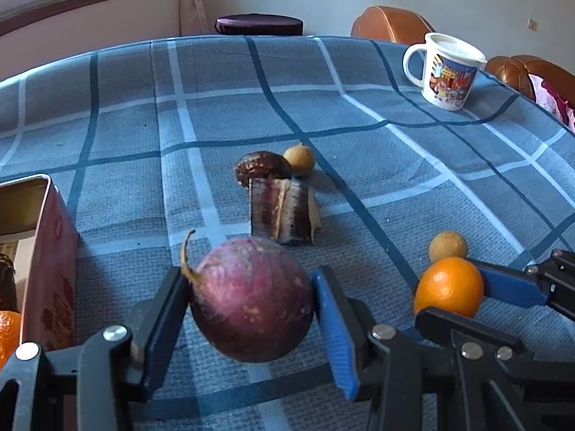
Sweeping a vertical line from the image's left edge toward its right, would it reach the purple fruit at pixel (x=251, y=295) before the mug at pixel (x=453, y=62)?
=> yes
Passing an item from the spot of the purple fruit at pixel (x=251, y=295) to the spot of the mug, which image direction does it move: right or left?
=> right
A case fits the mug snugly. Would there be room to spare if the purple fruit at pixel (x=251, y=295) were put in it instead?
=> yes
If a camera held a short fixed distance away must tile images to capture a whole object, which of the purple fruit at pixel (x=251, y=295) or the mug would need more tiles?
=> the mug
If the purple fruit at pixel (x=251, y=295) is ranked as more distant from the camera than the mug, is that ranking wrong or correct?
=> wrong
